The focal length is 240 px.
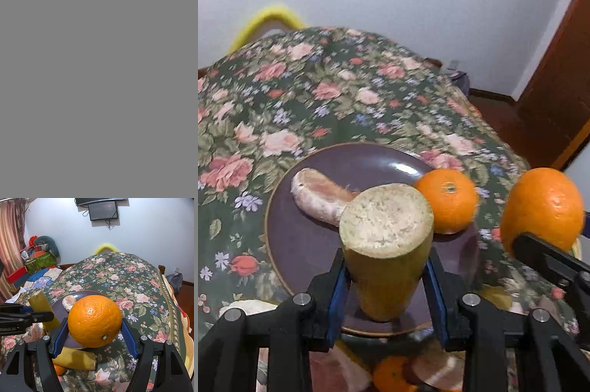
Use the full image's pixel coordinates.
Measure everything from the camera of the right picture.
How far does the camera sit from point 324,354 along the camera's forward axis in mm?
126

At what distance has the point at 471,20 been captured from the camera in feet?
4.122

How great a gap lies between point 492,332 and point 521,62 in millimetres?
2362

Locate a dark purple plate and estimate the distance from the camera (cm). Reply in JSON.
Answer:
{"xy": [295, 231], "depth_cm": 18.6}

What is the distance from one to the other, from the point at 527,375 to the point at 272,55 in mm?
559

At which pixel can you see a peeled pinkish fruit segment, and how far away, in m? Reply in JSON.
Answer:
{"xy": [322, 193], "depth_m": 0.196}

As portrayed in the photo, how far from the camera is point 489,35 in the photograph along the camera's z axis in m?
1.395

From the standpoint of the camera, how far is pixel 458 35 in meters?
1.350

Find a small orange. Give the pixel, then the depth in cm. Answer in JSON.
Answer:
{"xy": [447, 200], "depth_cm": 19.8}

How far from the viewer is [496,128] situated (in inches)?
65.49

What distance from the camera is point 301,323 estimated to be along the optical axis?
66 mm

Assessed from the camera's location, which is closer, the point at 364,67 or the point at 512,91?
the point at 364,67

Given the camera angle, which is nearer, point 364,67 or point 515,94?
point 364,67

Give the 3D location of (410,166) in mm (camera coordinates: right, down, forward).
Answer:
(17, -32, 257)

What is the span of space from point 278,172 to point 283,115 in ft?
0.398

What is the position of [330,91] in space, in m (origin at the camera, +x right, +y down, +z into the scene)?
(-0.102, -0.168, 0.347)

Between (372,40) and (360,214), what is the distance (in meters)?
0.563

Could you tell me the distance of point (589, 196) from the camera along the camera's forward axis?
92.8 centimetres

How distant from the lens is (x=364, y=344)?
0.151m

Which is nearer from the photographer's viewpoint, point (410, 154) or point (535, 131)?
point (410, 154)
